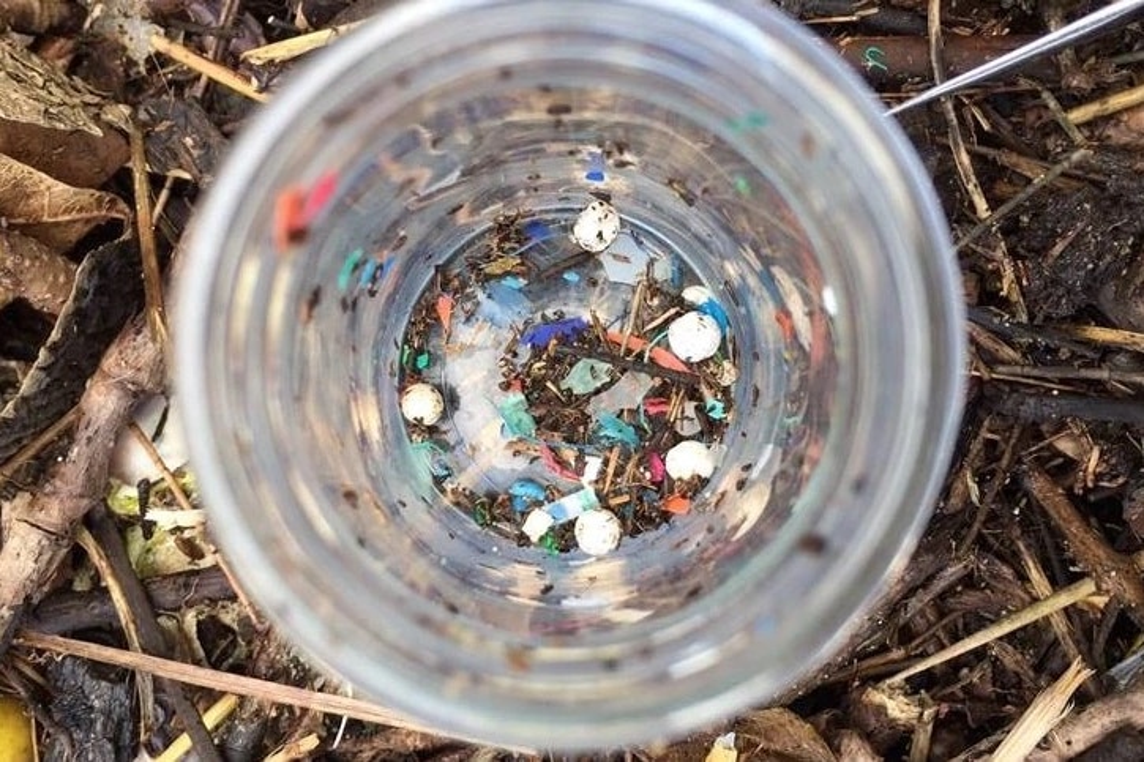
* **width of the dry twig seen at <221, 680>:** 0.002 meters
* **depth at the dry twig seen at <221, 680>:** 0.275 meters
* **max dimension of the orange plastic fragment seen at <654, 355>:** 0.011 meters
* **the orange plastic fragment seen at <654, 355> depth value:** 0.266 meters
